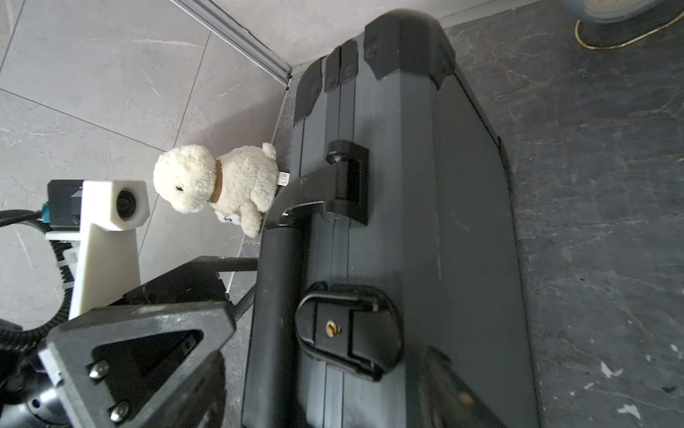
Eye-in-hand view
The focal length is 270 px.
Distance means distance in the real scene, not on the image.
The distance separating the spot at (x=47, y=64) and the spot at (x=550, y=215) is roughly 72.9 centimetres.
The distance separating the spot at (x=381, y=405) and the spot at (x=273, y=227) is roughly 9.0 centimetres.
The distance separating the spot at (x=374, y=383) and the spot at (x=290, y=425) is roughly 5.3 centimetres.
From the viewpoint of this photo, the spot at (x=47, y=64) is 41.4 centimetres away.
